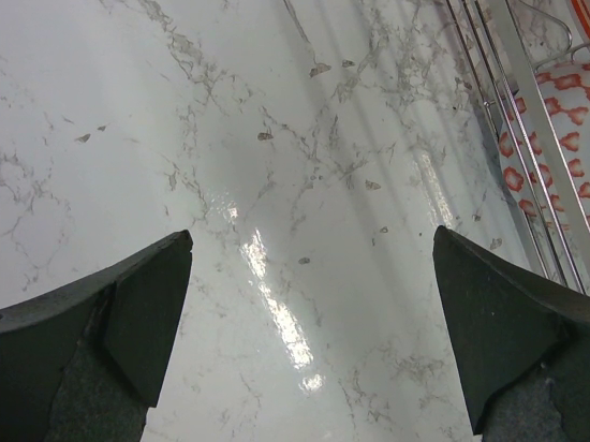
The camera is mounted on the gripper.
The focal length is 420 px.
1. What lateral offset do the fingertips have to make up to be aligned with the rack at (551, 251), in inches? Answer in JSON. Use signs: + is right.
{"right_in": 6.8}
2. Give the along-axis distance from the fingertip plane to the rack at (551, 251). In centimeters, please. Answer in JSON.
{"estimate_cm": 7.5}
